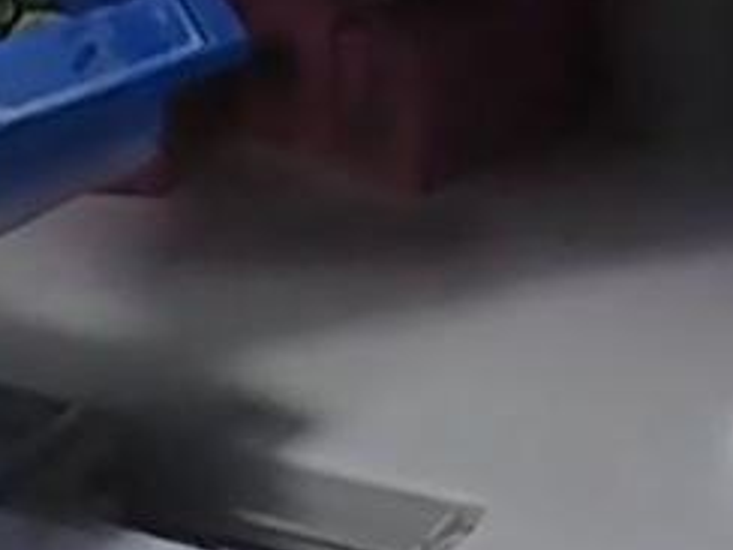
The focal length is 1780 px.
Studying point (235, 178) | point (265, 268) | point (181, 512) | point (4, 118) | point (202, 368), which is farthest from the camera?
point (235, 178)

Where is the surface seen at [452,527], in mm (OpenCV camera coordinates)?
(26, 76, 540)

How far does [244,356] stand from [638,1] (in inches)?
10.82

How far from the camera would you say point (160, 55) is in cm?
49.4

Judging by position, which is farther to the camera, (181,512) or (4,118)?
(181,512)

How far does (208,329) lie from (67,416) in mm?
87

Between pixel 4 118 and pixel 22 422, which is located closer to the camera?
pixel 4 118

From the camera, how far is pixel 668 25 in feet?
2.669

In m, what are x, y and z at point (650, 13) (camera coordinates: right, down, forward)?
(0.125, -0.115, 0.815)

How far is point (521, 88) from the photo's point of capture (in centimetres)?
90.4

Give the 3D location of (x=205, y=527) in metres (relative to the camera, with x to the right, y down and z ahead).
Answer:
(-0.052, 0.082, 0.572)

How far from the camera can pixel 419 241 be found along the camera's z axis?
0.774 metres

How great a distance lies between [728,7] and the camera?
2.557 feet

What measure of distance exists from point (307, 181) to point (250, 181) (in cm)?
2.6

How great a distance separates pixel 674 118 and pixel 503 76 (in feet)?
0.289

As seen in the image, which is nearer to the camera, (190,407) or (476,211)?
(190,407)

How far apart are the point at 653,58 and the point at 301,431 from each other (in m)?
0.330

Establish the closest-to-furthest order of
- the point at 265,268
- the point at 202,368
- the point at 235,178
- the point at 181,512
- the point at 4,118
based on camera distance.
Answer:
the point at 4,118
the point at 181,512
the point at 202,368
the point at 265,268
the point at 235,178

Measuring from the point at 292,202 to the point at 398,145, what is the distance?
57 mm

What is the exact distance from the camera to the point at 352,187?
2.649 feet

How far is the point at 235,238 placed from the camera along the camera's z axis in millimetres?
776

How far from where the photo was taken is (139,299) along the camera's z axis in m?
0.691

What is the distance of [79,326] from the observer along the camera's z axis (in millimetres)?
671
